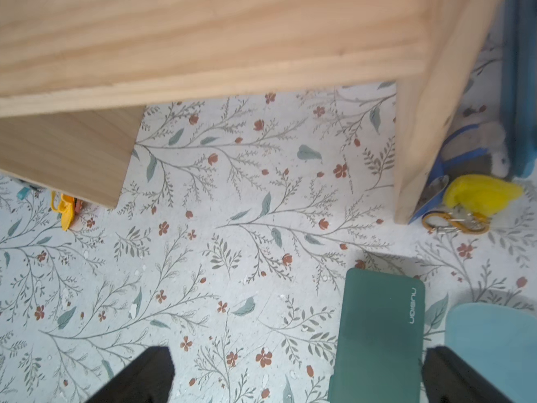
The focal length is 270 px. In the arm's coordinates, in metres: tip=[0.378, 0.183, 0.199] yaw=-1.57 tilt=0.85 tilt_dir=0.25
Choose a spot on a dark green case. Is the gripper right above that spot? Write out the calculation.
Dark green case: pixel (375, 357)
Where the gripper would land: (347, 335)
Offset right in the picture ≈ 0.022 m
Offset up in the picture ≈ -0.016 m
Picture right, in the arm's axes = (cos(yaw), sin(yaw)) = (cos(-1.57), sin(-1.57)) = (0.001, -1.000)
Picture up, in the arm's axes = (-sin(yaw), cos(yaw)) = (1.000, 0.001)
Move = offset right * picture right + offset up * picture up = 0.022 * (0.001, -1.000) + (-0.016) * (1.000, 0.001) = (-0.016, -0.022) m
Target = tip + move = (0.378, 0.183) + (-0.016, -0.022) = (0.362, 0.161) m
Distance to move = sqrt((-0.016)^2 + (-0.022)^2) = 0.027 m
Lined up (within 0.02 m)? 0.027 >= 0.02, so no
